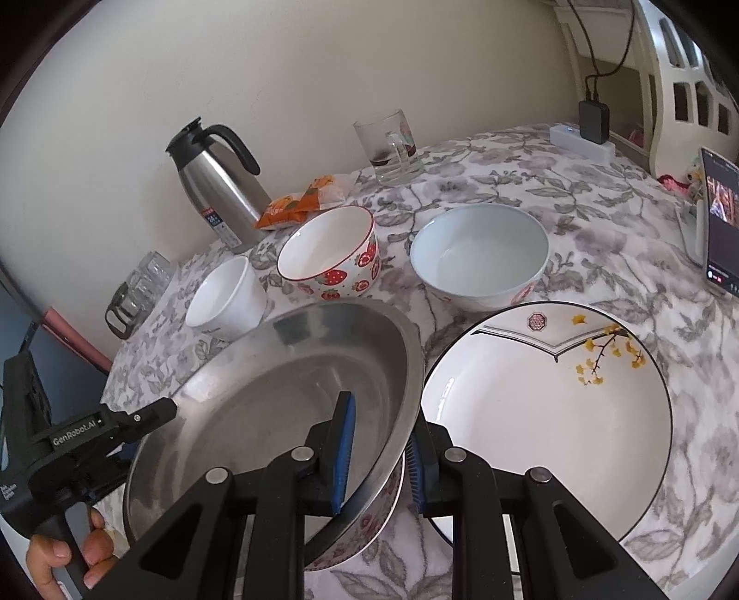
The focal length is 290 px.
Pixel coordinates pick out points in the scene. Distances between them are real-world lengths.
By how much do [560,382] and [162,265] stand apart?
0.820m

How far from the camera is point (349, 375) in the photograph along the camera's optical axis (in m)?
0.158

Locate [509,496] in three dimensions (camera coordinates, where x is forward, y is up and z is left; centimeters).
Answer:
(6.2, -4.7, -3.7)

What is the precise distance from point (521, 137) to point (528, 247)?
14.09 inches

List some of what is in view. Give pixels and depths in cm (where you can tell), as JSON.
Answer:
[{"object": "flowered plate", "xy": [379, 517]}, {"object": "white plate", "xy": [545, 416], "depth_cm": 16.4}, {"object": "steel jug", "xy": [217, 185], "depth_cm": 39.5}, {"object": "glass mug", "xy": [390, 148]}, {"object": "orange snack pack", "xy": [296, 203], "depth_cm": 44.0}, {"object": "table", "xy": [578, 222], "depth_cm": 23.7}]

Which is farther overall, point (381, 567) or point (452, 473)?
point (381, 567)

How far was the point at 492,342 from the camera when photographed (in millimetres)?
196

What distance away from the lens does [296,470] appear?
6.9 centimetres

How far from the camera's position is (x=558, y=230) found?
24.3cm

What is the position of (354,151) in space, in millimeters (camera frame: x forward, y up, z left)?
(503, 357, 40)

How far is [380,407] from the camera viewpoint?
13.9 cm

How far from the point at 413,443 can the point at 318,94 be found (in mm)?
587

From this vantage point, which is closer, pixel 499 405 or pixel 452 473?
pixel 452 473

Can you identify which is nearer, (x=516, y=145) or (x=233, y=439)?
(x=233, y=439)

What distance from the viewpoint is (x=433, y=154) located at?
435mm

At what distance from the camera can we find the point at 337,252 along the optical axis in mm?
344

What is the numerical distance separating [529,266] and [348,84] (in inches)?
18.90

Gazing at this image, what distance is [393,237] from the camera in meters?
0.334
